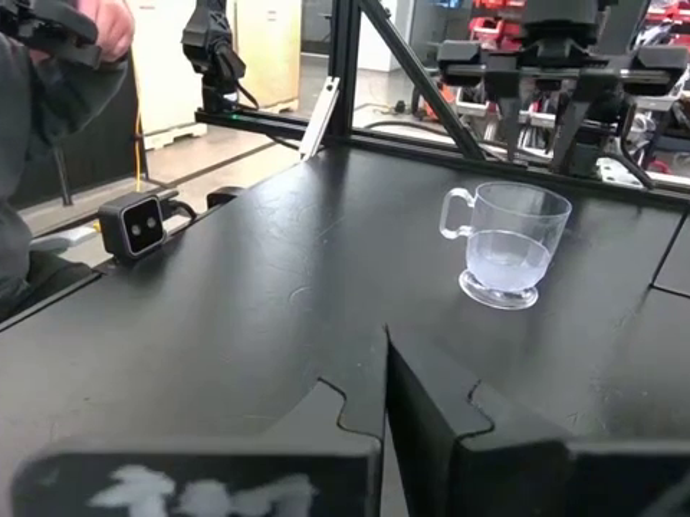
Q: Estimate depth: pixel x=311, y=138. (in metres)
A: 0.675 metres or so.
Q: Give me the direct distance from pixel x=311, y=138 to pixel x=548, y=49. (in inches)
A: ~14.7 inches
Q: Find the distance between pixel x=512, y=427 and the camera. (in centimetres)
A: About 5.9 centimetres.
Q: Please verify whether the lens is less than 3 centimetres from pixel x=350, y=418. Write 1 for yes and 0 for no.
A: 0
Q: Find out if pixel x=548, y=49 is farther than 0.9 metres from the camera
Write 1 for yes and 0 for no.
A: 0
